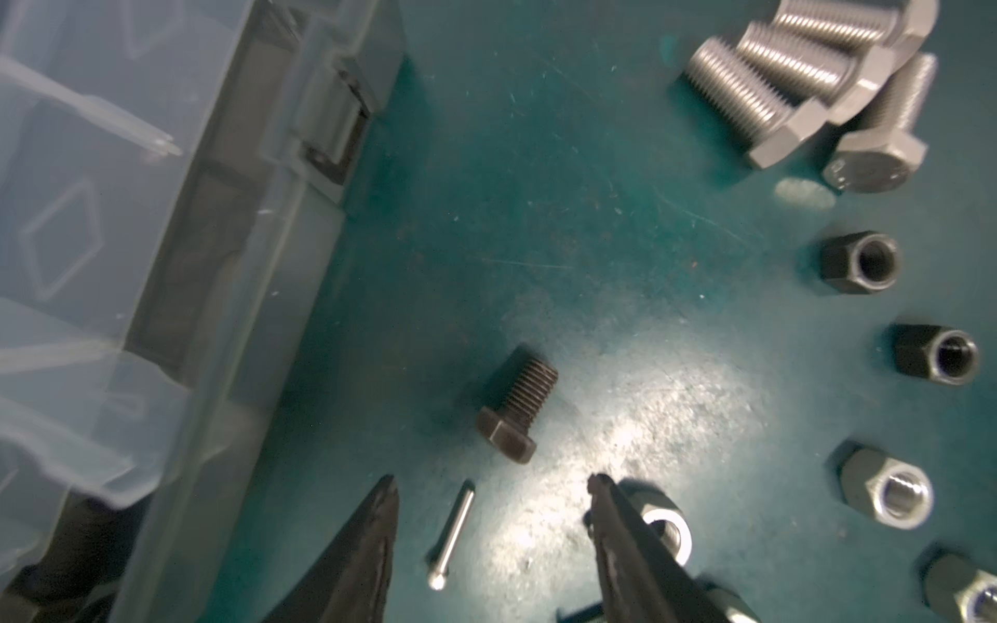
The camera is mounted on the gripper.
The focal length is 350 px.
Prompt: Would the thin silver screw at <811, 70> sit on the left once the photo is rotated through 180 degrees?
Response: yes

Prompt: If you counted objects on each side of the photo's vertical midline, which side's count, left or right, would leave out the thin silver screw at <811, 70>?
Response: left

